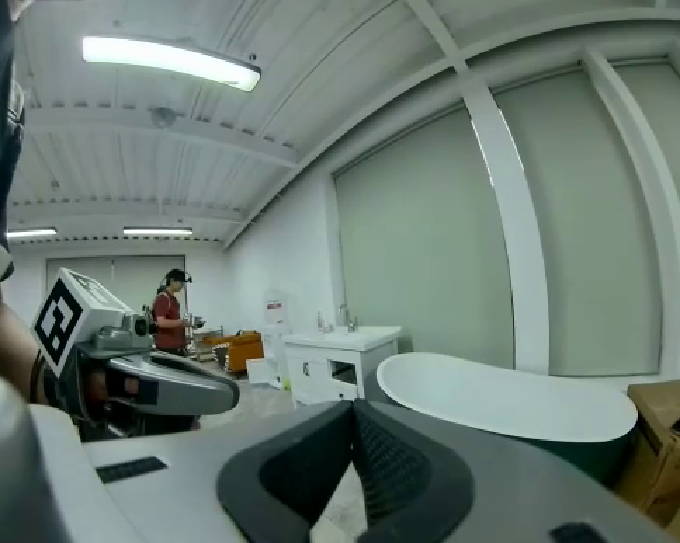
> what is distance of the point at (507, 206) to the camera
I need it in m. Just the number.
1.051
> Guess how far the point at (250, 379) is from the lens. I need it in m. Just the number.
2.612
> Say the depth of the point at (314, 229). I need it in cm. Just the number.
242.8
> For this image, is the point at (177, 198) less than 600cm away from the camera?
Yes.
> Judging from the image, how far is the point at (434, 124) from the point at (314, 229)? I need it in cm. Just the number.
159.6
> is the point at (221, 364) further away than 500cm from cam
No.
